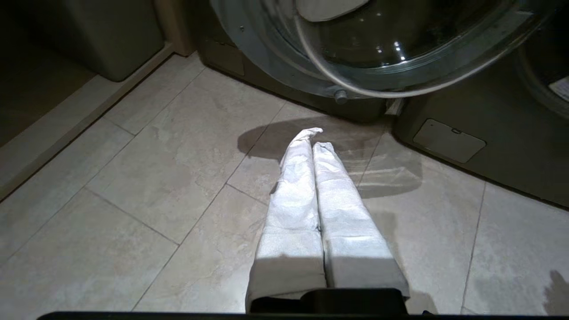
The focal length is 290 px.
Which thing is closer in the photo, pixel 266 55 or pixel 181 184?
pixel 266 55

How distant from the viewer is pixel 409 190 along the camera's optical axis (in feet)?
2.747

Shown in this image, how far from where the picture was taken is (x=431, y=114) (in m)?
0.770

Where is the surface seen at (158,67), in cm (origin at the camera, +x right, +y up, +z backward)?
(-45.7, 35.2, -106.4)

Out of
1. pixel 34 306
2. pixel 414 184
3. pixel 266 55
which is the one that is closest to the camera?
pixel 266 55

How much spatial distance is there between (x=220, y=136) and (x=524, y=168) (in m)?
0.857

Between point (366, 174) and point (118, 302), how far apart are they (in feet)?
2.354

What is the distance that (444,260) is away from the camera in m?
0.736

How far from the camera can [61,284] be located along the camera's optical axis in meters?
0.680

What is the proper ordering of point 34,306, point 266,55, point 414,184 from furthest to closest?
point 414,184 → point 34,306 → point 266,55

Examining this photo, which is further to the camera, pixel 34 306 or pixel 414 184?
pixel 414 184

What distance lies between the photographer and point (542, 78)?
60.7 cm

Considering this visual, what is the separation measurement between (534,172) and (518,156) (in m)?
0.070

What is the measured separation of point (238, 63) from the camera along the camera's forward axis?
3.122ft

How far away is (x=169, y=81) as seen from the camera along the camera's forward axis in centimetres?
103.1

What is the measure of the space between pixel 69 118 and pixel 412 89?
0.956m

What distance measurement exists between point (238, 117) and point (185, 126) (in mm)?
173

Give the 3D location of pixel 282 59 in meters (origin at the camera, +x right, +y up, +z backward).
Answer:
(-0.002, 0.184, -0.511)

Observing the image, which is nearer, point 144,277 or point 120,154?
point 144,277

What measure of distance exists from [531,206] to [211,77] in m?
1.088

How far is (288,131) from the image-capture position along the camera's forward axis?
0.935 metres

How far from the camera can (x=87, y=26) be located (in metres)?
0.784

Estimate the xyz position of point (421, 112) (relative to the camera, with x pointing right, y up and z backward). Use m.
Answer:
(0.375, 0.139, -0.785)
